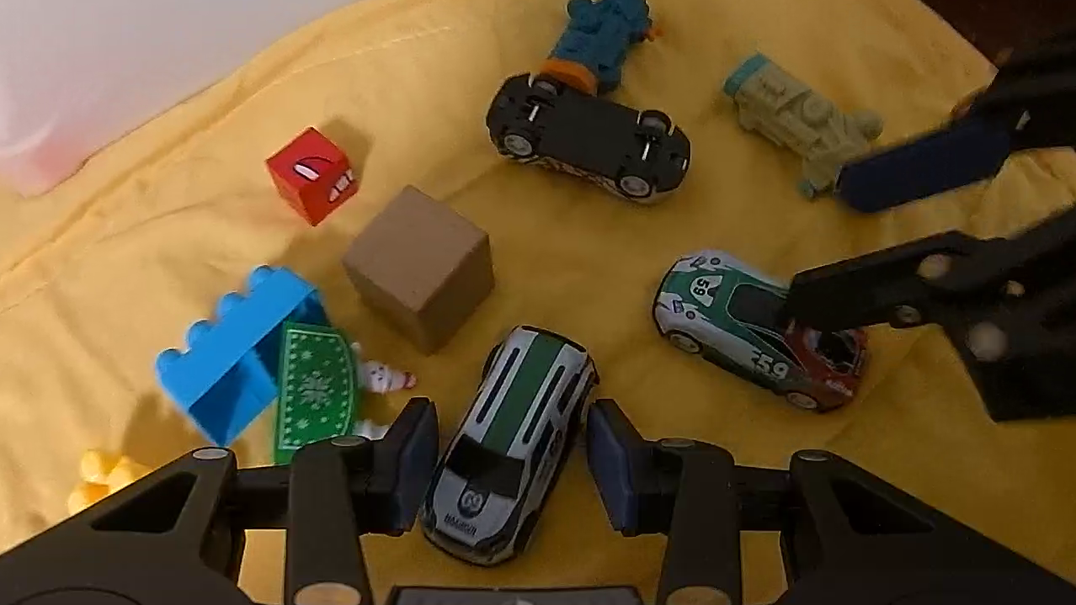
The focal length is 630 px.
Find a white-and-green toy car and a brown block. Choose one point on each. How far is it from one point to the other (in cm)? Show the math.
White-and-green toy car: pixel (507, 452), depth ≈ 14.1 cm
Brown block: pixel (420, 268), depth ≈ 15.9 cm
Difference in the image plane ≈ 4.8 cm
Depth difference = 15.9 − 14.1 = 1.8 cm
Straight-line distance = √(difference in the image plane² + depth difference²) = √(4.8² + 1.8²) = 5.1 cm
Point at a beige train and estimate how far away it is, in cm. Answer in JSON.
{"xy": [806, 119], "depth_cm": 19.0}
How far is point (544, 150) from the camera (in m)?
0.190
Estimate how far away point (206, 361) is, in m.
0.148
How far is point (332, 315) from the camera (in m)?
0.182
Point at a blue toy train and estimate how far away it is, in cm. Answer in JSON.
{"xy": [600, 35], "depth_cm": 21.1}
